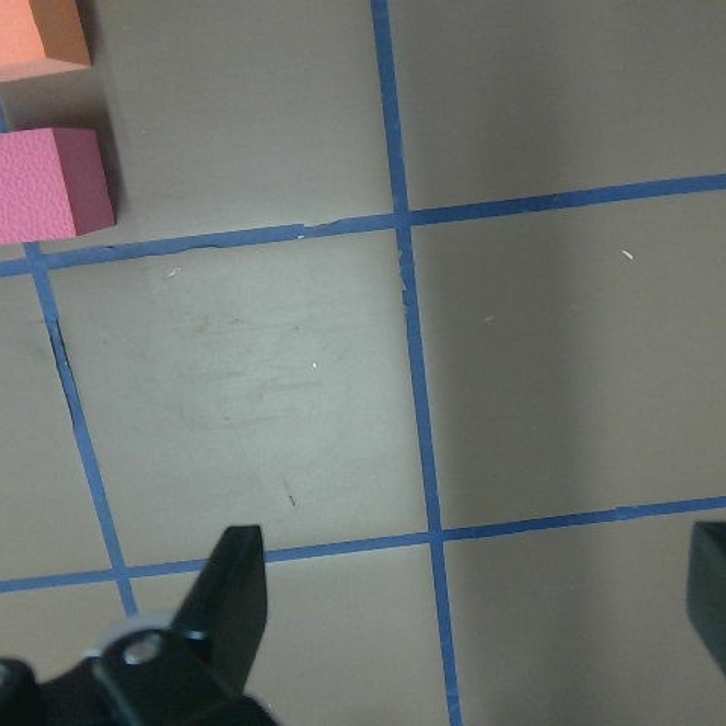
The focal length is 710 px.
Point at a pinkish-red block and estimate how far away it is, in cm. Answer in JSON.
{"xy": [29, 186], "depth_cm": 38.8}
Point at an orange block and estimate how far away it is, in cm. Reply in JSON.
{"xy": [3, 35], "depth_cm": 37.3}
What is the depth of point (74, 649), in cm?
55.5
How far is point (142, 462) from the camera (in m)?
0.51
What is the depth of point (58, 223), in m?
0.39
